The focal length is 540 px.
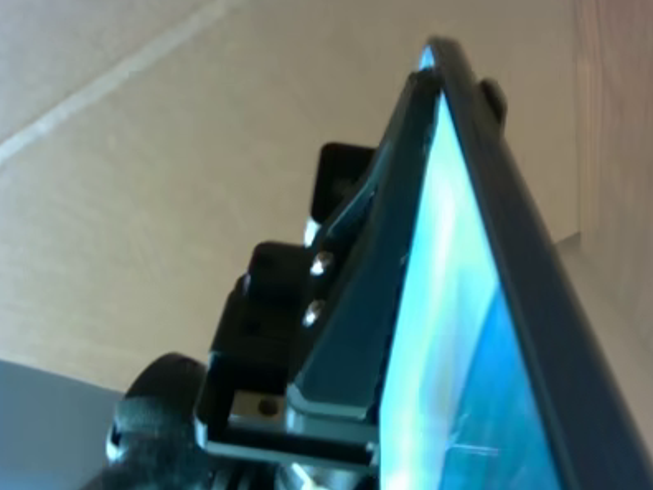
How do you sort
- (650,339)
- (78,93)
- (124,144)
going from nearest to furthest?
1. (78,93)
2. (124,144)
3. (650,339)

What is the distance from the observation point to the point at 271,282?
0.177 m

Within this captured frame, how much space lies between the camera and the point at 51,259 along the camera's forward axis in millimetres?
552

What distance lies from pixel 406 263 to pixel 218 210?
467 mm

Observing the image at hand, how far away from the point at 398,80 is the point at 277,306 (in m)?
0.371

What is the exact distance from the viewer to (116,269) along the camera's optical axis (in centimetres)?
59.5

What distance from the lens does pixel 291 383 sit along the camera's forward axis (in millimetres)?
130

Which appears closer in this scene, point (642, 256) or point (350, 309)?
point (350, 309)

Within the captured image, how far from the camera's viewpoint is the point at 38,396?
2.577m

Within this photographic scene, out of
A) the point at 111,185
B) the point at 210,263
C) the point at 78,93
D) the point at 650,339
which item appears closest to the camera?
the point at 78,93

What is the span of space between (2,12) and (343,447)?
1.184ft

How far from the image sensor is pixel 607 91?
515 millimetres

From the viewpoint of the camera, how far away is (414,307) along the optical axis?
110 mm

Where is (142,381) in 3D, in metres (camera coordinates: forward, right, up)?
(0.223, -0.077, -0.057)

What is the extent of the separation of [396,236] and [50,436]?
2.820 meters

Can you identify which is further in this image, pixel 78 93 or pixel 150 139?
pixel 150 139

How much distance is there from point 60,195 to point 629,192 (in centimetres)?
59.1

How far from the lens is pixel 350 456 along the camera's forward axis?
14.4 cm

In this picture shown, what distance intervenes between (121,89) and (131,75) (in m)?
0.016

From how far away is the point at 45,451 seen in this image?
7.980 feet

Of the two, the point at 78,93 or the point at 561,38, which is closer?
the point at 78,93

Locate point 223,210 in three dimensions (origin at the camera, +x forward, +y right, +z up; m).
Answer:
(0.566, -0.108, 0.036)

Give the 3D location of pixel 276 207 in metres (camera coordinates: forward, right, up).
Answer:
(0.586, -0.055, 0.041)
